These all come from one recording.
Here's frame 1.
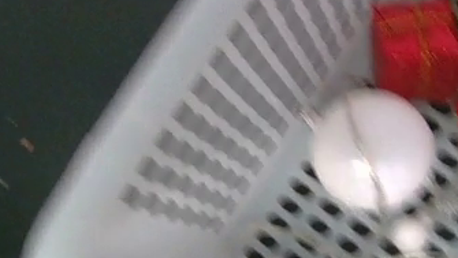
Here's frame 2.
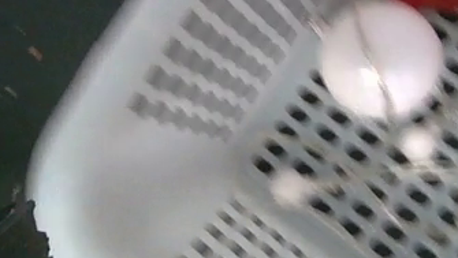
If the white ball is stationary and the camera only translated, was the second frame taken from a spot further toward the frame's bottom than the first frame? yes
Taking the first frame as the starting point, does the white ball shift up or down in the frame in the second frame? up
